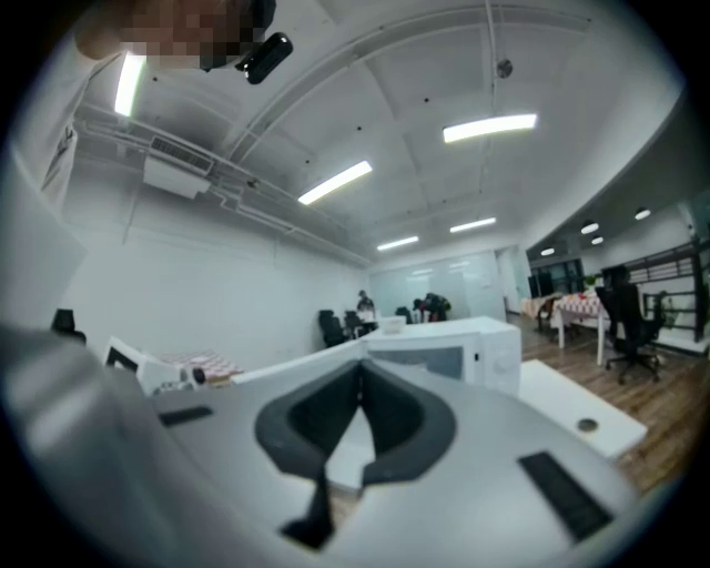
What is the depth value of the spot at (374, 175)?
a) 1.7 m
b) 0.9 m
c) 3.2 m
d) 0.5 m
c)
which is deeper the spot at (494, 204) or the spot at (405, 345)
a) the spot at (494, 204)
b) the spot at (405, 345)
a)
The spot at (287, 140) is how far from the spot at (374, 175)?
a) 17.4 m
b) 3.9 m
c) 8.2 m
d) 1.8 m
d)
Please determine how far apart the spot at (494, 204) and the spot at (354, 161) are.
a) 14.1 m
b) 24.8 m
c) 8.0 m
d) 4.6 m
d)
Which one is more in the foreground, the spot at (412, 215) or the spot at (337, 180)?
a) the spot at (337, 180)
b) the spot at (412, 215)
a)
